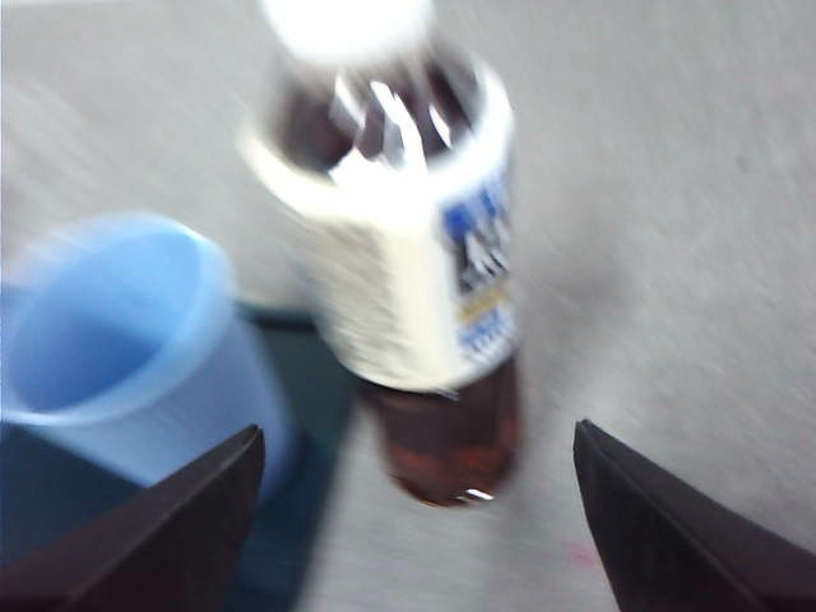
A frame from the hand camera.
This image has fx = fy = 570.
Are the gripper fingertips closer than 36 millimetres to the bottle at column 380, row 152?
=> no
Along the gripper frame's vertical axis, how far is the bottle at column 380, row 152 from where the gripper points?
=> up 59 millimetres
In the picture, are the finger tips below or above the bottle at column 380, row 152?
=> below
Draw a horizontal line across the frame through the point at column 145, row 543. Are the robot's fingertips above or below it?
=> above
